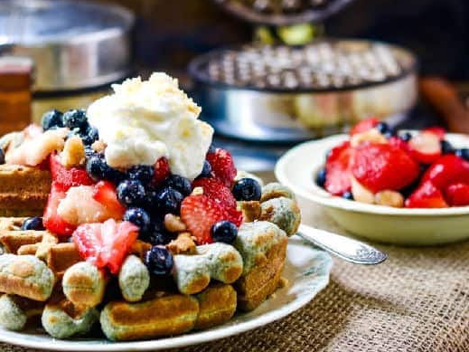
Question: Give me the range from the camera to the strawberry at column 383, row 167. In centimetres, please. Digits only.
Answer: 85.3

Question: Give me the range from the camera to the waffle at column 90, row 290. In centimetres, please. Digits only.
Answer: 68.0

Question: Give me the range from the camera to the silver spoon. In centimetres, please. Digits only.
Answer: 78.2

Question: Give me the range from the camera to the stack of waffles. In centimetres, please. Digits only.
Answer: 69.4

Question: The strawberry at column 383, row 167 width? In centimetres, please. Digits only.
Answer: 3.0

